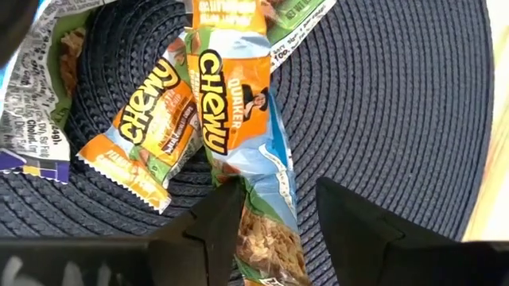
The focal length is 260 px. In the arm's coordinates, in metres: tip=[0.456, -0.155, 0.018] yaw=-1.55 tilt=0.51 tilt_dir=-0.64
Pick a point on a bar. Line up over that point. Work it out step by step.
Bar: pixel (239, 143)
Where the gripper would land: (280, 190)
Error right in the image ≈ -0.022 m
Error up in the image ≈ 0.019 m
Image right, in the arm's axes = (cos(yaw), sin(yaw)) = (cos(-1.55), sin(-1.55)) = (0.021, -1.000)
Image up, in the arm's axes = (-sin(yaw), cos(yaw)) = (1.000, 0.021)
Move = error right × image right + error up × image up = -0.022 × (0.021, -1.000) + 0.019 × (1.000, 0.021) = (0.019, 0.022) m
Goal = tip + move = (0.456, -0.155) + (0.019, 0.022) = (0.475, -0.133) m
Length of the move = √(0.019² + 0.022²) = 0.029 m
Lined up already (within 0.02 m)? 0.029 ≥ 0.02, so no
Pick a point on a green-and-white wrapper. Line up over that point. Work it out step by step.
Green-and-white wrapper: pixel (36, 88)
Where the gripper would land: (280, 190)
Error right in the image ≈ -0.091 m
Error up in the image ≈ 0.040 m
Image right, in the arm's axes = (cos(yaw), sin(yaw)) = (cos(-1.55), sin(-1.55)) = (0.021, -1.000)
Image up, in the arm's axes = (-sin(yaw), cos(yaw)) = (1.000, 0.021)
Move = error right × image right + error up × image up = -0.091 × (0.021, -1.000) + 0.040 × (1.000, 0.021) = (0.038, 0.092) m
Goal = tip + move = (0.456, -0.155) + (0.038, 0.092) = (0.494, -0.063) m
Length of the move = √(0.038² + 0.092²) = 0.100 m
Lined up already (within 0.02 m)? 0.100 ≥ 0.02, so no
